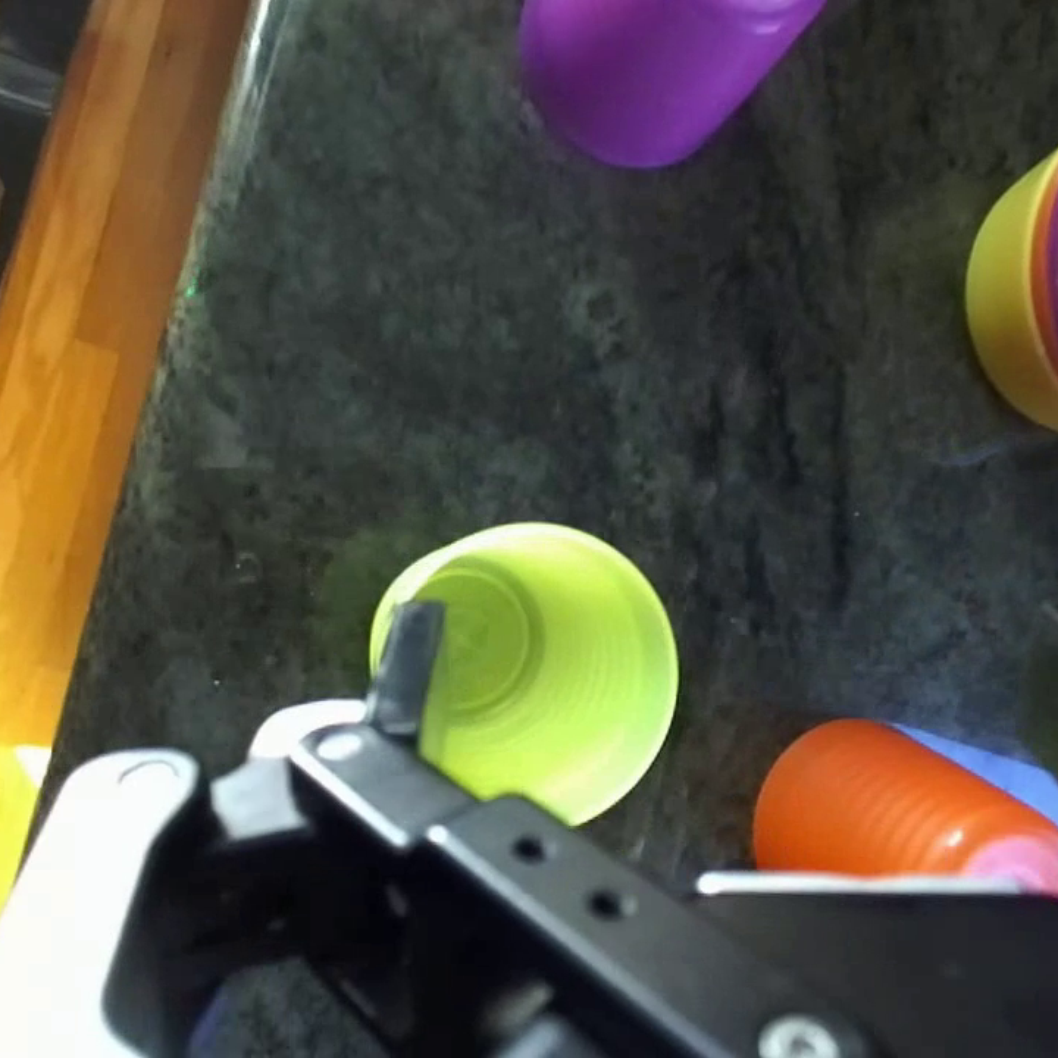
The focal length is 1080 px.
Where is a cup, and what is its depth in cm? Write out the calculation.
Pixel: (870, 805)
Endpoints: (761, 789), (1043, 816)
Size in the image = sqrt((1043 - 761)**2 + (816 - 789)**2) = 283 px
Physical size ~ 9.1 cm
Distance = focal length * physical size / size in the image = 1080 * 9.1 / 283 = 34.7 cm
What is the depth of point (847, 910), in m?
0.10
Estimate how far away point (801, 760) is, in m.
0.37
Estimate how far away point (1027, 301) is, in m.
0.35
